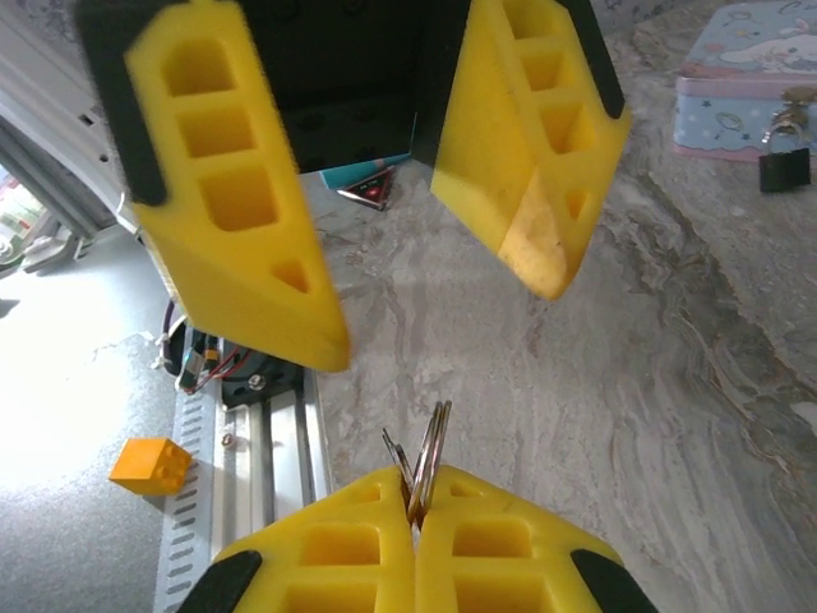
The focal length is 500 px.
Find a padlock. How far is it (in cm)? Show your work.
Position in the image: (784, 171)
Edge pixels: (785, 119), (785, 190)
Apparent size = 190 - 119 = 71 px
True size: about 5.4 cm
Depth = focal length * true size / apparent size = 500 * 5.4 / 71 = 38.0 cm
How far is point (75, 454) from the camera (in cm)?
43.1
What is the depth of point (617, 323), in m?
0.36
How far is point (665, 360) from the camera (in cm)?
33.0
